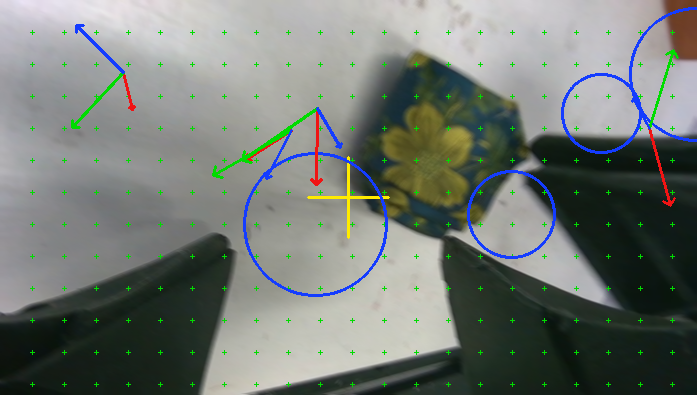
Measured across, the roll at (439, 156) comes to 7.4cm.
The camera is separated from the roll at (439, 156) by 16.6cm.
